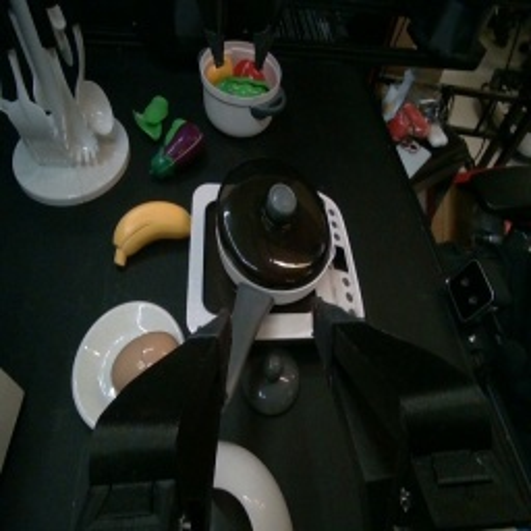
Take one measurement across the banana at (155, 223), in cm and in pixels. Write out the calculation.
Physical size ≈ 7.7 cm
Edge pixels: (115, 241), (185, 211)
Apparent size = √((185 − 115)² + (241 − 211)²) = 76 px
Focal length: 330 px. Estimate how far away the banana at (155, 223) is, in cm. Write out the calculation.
Distance from the camera = focal length × physical size / apparent size = 330 × 7.7 / 76 = 33.4 cm
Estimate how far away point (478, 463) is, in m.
0.070
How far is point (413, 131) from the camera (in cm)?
77.3
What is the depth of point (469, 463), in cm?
7.0
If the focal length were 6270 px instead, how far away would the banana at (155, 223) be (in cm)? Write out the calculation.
Distance from the camera = focal length × physical size / apparent size = 6270 × 7.7 / 76 = 635.2 cm
